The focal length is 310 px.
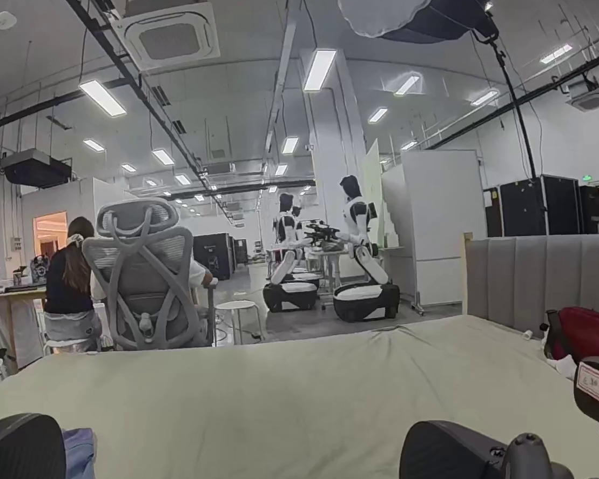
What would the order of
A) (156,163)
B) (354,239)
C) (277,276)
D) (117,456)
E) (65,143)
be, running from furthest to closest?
(156,163)
(65,143)
(277,276)
(354,239)
(117,456)

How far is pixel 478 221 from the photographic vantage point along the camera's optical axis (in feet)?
10.769

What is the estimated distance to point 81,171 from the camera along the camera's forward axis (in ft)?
20.244

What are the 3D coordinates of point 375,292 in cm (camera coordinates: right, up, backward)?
(79.7, -53.2, -311.6)

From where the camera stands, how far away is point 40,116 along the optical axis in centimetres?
510.1

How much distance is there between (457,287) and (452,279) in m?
0.121

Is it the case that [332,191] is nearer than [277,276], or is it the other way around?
[277,276]

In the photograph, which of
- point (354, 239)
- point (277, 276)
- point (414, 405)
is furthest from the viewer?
point (277, 276)

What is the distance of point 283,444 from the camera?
51.7 centimetres

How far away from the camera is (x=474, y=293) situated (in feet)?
4.194

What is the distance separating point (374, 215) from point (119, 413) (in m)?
3.043

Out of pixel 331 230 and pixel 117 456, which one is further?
pixel 331 230

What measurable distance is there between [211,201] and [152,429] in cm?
755.4

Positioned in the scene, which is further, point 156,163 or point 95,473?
point 156,163

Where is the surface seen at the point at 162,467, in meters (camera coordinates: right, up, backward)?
(-0.234, -0.419, -0.417)

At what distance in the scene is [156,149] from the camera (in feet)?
22.673

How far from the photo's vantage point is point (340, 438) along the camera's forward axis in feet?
1.738

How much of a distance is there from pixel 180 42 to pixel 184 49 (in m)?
0.145

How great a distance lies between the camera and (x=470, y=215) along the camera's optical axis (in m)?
3.281

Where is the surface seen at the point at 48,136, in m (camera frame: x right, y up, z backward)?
(-5.744, 2.711, -5.389)

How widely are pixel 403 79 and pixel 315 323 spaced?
6576mm

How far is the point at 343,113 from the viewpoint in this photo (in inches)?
244.97

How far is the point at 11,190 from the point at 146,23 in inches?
237.22
